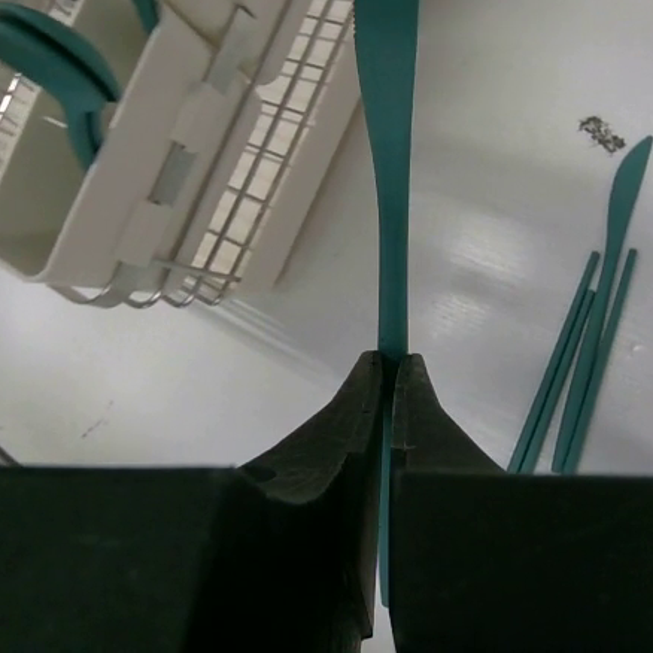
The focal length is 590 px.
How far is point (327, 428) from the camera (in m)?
0.09
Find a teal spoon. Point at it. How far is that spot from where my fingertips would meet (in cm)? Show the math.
Where the fingertips would meet: at (392, 366), depth ≈ 14.9 cm
Teal spoon: at (39, 60), depth ≈ 18.8 cm
Ahead = object depth − fingertip depth = 18.8 − 14.9 = 3.9 cm
Right of the fingertips ≈ -11.7 cm
Down from the fingertips ≈ -9.4 cm
Distance = √(ahead² + right² + down²) = √(3.9² + (-11.7)² + (-9.4)²) = 15.5 cm
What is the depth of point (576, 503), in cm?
3.2
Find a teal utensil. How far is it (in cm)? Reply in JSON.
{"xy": [629, 176], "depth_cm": 32.2}
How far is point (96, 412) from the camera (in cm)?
45.7
